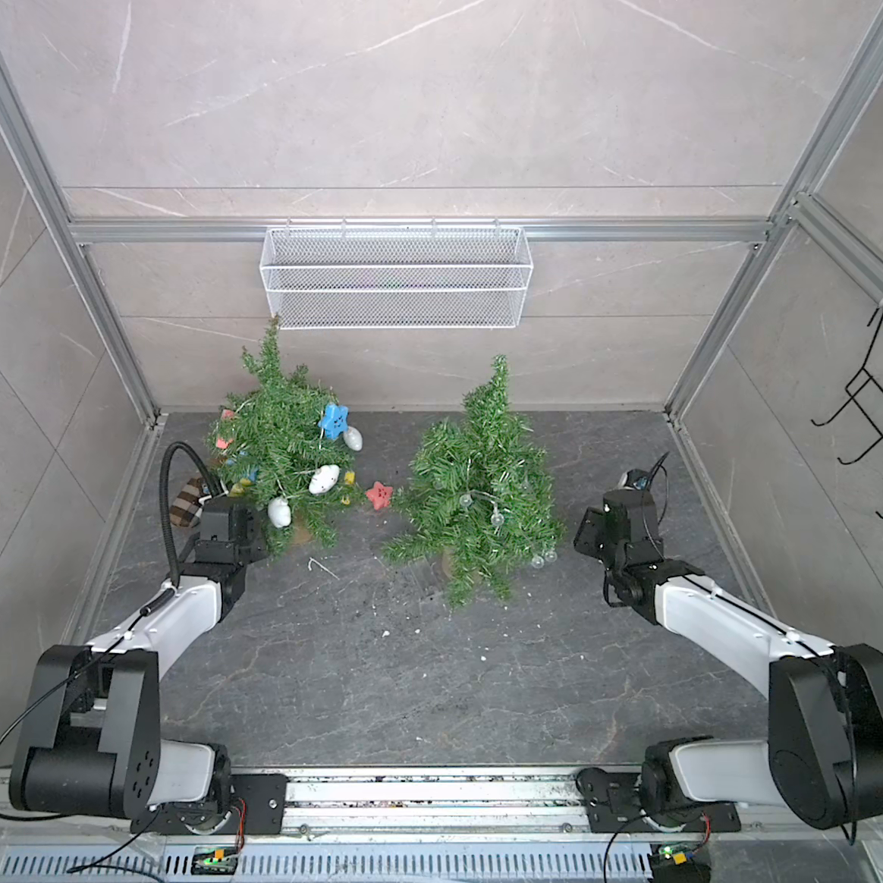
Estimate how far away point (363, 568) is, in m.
0.99
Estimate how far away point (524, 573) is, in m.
0.98
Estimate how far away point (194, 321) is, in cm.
109.1
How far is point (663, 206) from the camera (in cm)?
92.7
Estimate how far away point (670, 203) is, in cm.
92.1
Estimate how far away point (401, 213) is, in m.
0.93
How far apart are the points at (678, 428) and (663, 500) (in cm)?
26.8
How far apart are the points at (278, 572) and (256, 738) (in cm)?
27.0
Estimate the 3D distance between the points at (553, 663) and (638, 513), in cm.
32.6
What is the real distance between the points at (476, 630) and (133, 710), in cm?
59.5
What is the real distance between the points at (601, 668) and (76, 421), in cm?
99.4
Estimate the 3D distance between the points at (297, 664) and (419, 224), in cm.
73.9
